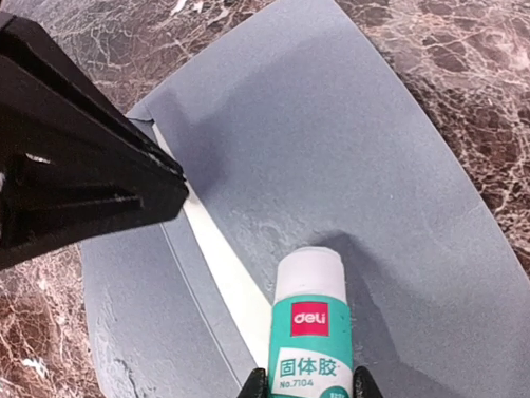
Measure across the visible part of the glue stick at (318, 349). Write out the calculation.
True span ≈ 2.1 cm
Edges: (269, 349), (352, 349)
Span in the image = 352 − 269 = 83 px
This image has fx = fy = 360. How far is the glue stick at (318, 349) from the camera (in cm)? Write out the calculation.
Depth = focal length × true span / span in the image = 360 × 2.1 / 83 = 9.1 cm
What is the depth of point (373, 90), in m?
0.127
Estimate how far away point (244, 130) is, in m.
0.139
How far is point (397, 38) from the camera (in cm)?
12.8
